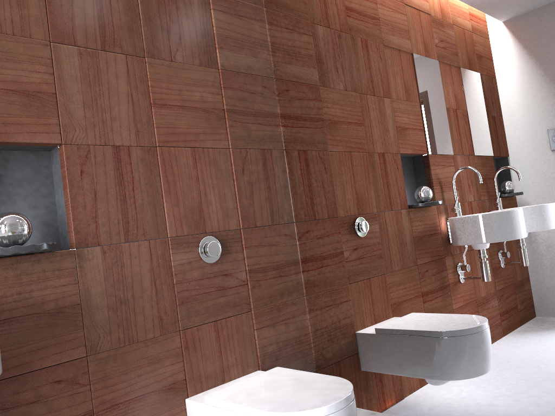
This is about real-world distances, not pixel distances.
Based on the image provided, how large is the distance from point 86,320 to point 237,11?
135 cm

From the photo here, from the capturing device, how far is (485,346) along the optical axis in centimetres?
149

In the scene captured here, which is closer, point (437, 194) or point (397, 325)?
point (437, 194)

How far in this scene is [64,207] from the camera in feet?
4.83

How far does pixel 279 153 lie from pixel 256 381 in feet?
3.05

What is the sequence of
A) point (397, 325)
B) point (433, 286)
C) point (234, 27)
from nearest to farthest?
point (433, 286) < point (397, 325) < point (234, 27)

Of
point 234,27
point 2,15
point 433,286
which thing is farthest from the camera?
point 234,27

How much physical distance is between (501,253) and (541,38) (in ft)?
2.03

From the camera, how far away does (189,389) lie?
5.31ft

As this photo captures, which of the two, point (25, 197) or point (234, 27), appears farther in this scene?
point (234, 27)

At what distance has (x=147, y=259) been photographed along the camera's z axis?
158 cm

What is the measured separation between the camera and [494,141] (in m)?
1.43

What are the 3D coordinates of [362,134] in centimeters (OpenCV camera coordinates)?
(32, -27, 178)

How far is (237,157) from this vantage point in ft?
6.20

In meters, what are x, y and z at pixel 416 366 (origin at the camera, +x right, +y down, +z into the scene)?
(0.48, 0.55, 1.68)

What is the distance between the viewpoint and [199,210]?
5.72 ft

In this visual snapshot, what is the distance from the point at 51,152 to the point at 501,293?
146cm

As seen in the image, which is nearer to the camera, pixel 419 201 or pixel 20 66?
pixel 20 66

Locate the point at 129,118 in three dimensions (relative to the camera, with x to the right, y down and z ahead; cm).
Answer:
(-49, -30, 161)

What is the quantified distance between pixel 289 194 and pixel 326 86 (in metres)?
0.48

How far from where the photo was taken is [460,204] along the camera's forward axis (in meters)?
1.52

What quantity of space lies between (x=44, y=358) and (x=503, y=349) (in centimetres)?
134

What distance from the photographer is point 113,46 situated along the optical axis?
1.60 meters
